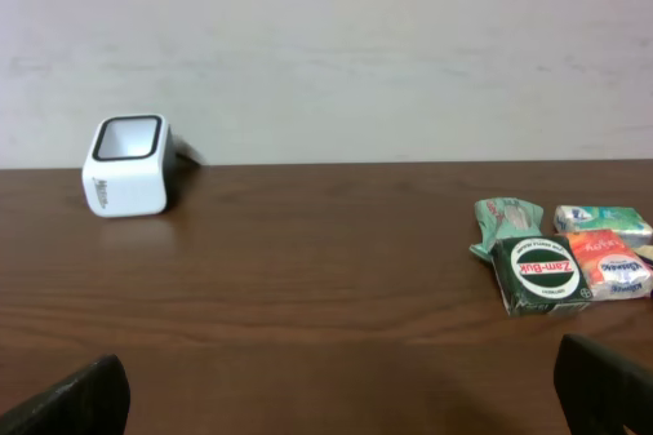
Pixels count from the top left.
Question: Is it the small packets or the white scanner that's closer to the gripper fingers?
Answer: The small packets

